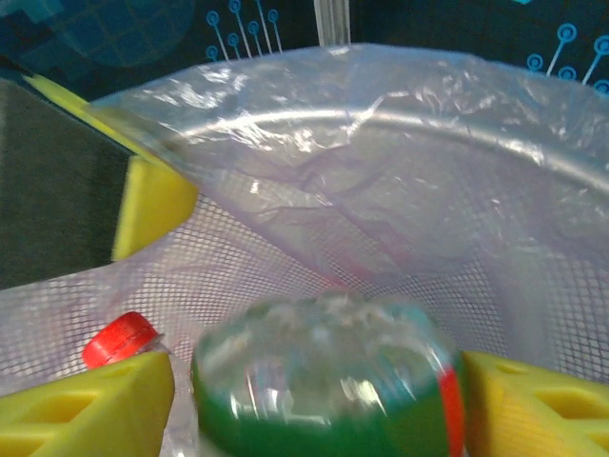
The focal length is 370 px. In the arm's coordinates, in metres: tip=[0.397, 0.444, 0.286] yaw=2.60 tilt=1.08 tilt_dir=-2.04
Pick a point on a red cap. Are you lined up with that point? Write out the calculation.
Red cap: at (119, 339)
Going straight down, the gripper lands at: (311, 370)
Error right in the image ≈ -0.087 m
Error up in the image ≈ 0.028 m
Image right, in the arm's axes = (cos(yaw), sin(yaw)) = (cos(2.60), sin(2.60)) = (-0.857, 0.516)
Image up, in the arm's axes = (-sin(yaw), cos(yaw)) = (-0.516, -0.857)
Move = error right × image right + error up × image up = -0.087 × (-0.857, 0.516) + 0.028 × (-0.516, -0.857) = (0.060, -0.069) m
New position = tip + move = (0.397, 0.444) + (0.060, -0.069) = (0.457, 0.375) m
Length of the move = √(0.060² + (-0.069)²) = 0.091 m
Lined up (within 0.02 m)? 0.091 ≥ 0.02, so no
